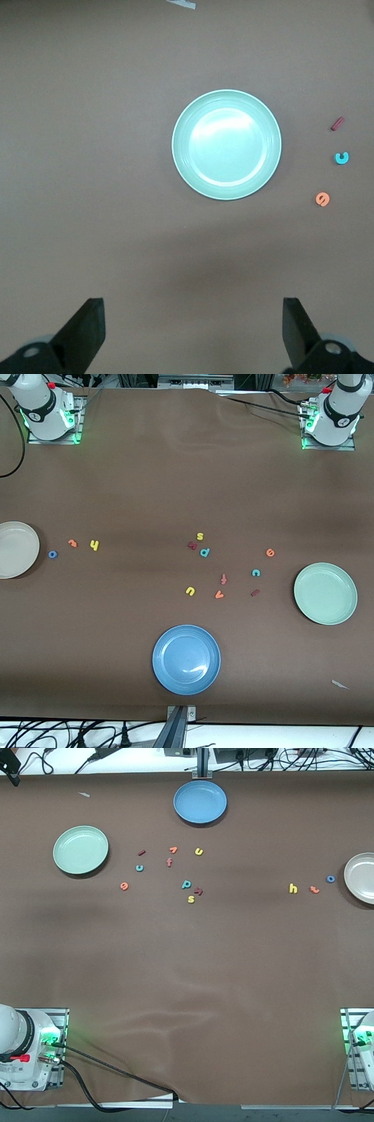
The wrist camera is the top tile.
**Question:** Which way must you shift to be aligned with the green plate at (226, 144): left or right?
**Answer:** Right

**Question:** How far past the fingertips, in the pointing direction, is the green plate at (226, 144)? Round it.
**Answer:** 41 centimetres

